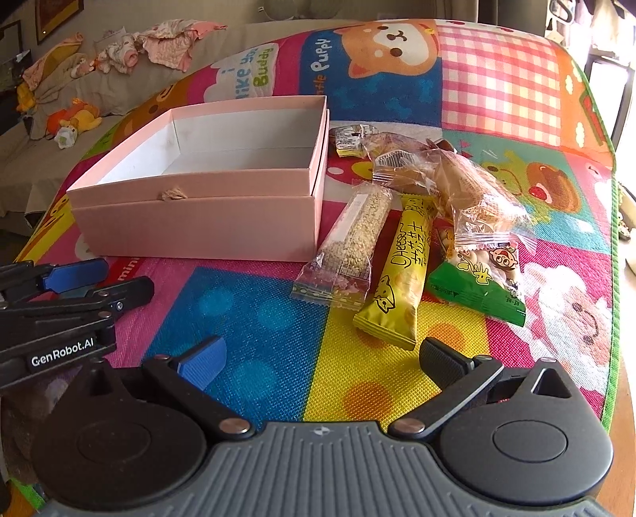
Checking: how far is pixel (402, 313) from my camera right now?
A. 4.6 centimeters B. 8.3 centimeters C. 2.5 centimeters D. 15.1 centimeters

D

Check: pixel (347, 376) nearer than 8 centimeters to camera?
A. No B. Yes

A

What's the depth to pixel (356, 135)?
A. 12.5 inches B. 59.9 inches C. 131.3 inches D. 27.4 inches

A

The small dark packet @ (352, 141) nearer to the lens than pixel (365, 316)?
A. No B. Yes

A

